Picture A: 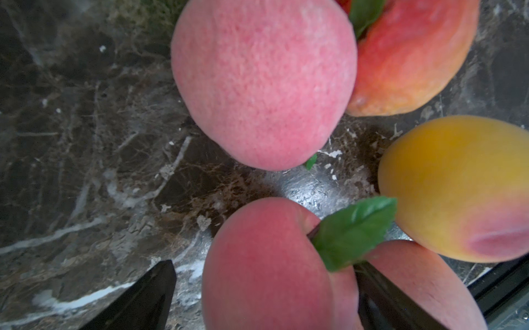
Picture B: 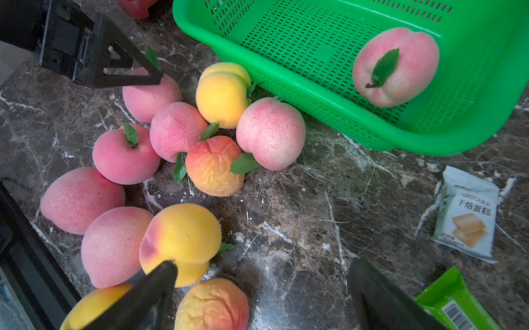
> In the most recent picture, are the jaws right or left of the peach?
right
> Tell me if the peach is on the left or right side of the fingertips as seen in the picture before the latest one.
right
